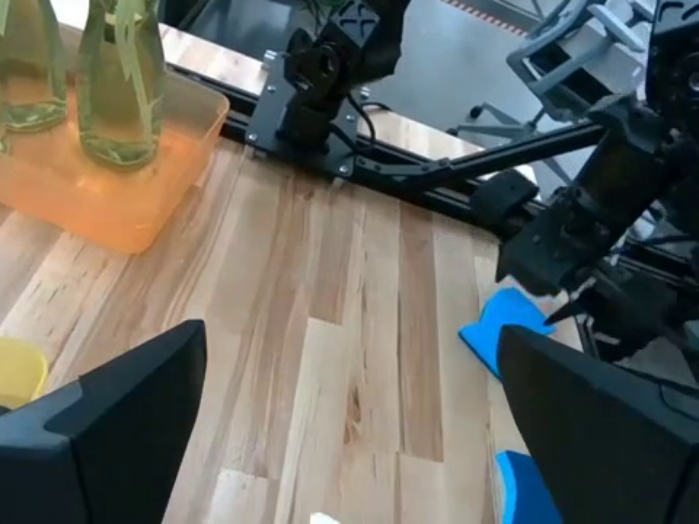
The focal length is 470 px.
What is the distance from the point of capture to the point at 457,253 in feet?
1.84

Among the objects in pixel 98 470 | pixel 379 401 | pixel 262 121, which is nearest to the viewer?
pixel 98 470

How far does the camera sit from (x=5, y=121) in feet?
1.27

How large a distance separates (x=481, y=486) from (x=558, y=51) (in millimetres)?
2120

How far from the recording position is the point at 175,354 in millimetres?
84

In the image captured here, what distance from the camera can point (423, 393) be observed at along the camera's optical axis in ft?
1.39

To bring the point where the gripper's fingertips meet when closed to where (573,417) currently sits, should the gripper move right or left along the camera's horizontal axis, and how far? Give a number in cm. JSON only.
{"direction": "right", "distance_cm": 3.6}

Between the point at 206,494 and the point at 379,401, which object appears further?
the point at 379,401

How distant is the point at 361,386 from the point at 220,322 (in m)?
0.13

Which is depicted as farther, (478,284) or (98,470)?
(478,284)

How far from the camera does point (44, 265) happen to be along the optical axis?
35.8 centimetres

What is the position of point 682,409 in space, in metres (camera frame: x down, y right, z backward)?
(0.021, 0.048, -0.070)

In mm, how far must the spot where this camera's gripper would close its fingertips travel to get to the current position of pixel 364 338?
330

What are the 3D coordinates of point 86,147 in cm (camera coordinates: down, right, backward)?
(-10.9, -25.0, -43.2)

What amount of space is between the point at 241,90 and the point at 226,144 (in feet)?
0.28

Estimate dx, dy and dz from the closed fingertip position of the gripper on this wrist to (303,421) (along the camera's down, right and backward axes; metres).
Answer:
(0.104, -0.039, -0.255)

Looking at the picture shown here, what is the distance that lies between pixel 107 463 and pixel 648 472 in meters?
0.08

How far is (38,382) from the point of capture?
0.26m

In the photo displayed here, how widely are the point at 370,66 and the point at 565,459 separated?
1.418 ft

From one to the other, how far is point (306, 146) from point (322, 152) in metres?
0.02

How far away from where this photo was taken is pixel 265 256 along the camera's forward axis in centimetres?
44.9

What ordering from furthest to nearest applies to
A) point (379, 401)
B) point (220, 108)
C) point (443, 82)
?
1. point (443, 82)
2. point (220, 108)
3. point (379, 401)

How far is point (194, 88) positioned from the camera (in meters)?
0.47

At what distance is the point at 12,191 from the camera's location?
1.195 ft

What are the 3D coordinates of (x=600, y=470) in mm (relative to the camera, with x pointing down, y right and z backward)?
(34, 40, -78)

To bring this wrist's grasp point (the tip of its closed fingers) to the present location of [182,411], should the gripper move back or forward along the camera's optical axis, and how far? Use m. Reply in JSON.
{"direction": "back", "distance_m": 0.021}

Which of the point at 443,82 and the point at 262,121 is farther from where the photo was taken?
the point at 443,82
